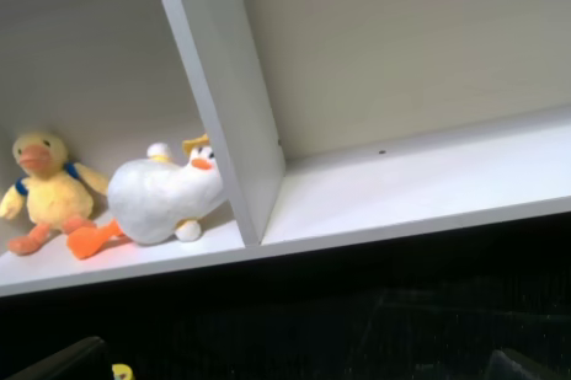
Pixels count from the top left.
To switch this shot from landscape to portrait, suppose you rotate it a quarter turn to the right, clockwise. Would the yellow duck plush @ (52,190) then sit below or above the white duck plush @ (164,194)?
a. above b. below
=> a.
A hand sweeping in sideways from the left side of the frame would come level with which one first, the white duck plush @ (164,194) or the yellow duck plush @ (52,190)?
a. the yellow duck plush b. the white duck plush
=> a.
